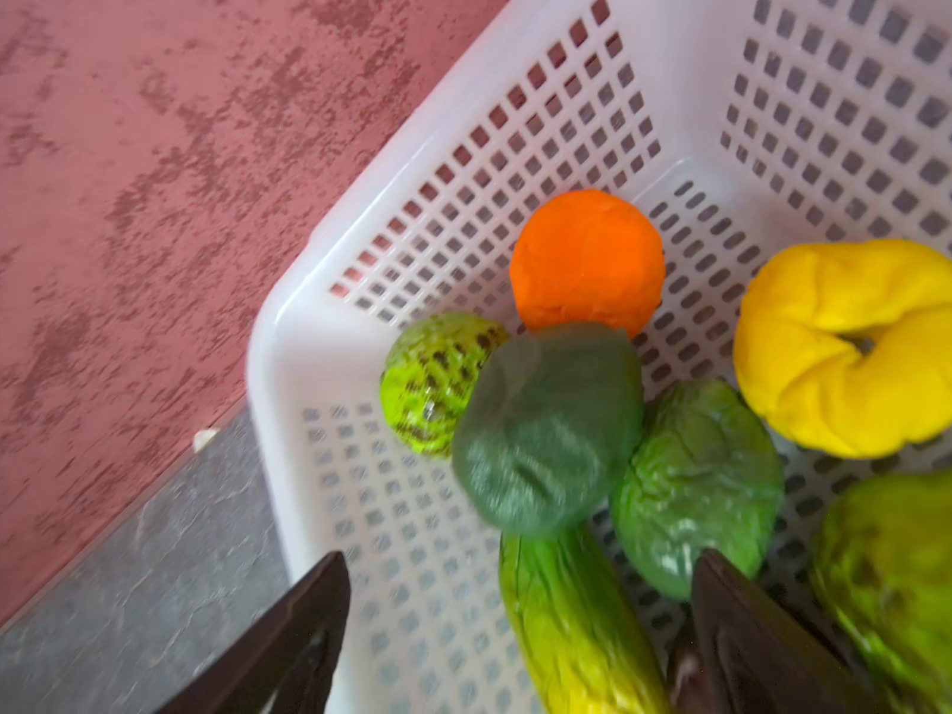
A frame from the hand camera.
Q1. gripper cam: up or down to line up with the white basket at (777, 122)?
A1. up

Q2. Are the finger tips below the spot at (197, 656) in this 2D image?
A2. no

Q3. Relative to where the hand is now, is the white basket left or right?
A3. right

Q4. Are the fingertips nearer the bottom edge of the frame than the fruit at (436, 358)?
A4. yes

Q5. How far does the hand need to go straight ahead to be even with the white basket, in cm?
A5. 11.7 centimetres

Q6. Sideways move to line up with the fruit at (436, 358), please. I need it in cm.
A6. left by 3.3 centimetres

